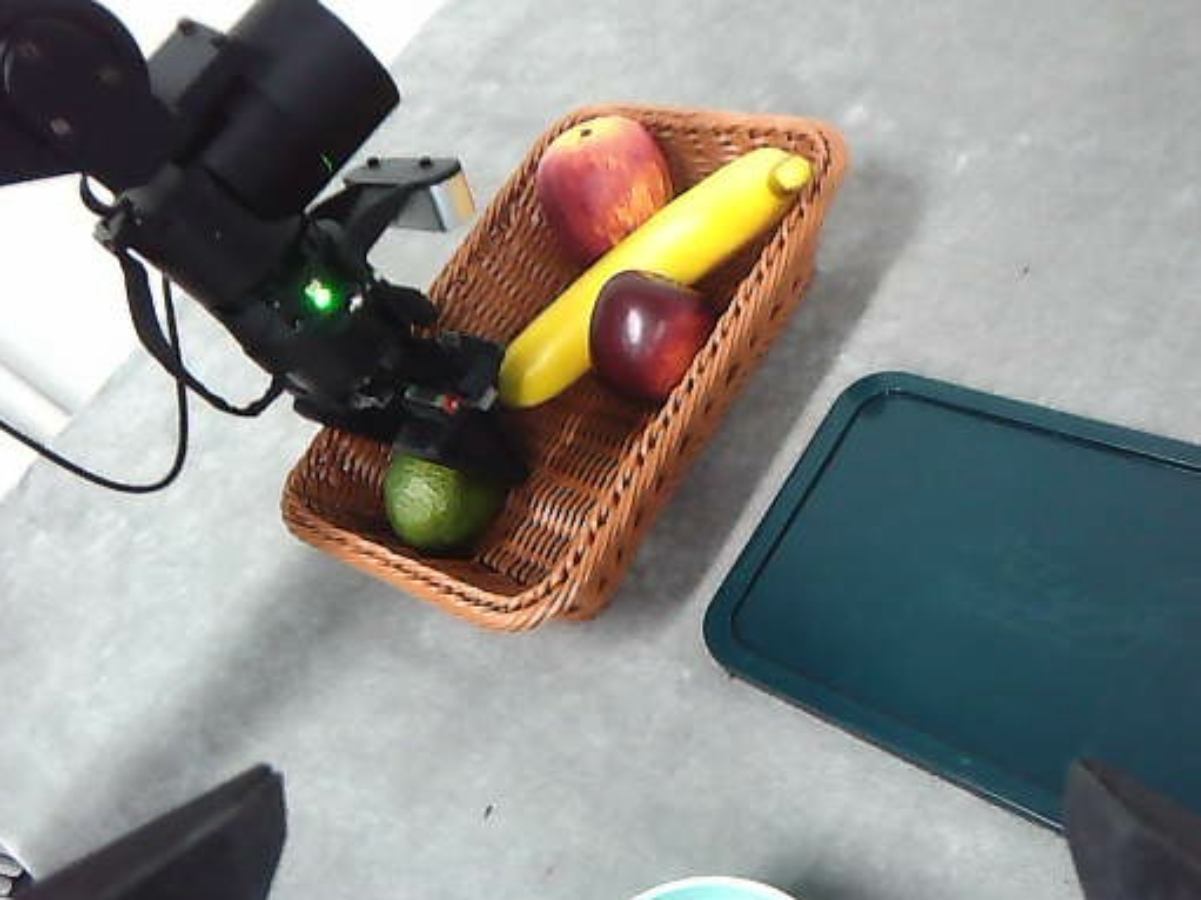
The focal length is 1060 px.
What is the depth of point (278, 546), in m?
0.60
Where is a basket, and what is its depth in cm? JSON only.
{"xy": [579, 555], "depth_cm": 43.9}
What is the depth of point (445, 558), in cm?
51.7
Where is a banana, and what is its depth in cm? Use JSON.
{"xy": [741, 198], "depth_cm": 50.2}
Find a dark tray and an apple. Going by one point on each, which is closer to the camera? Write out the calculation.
Dark tray: pixel (997, 586), depth ~ 42.4 cm
Apple: pixel (600, 175), depth ~ 54.3 cm
Comparison: 42.4 < 54.3
Closer: dark tray
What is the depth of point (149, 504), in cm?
67.0
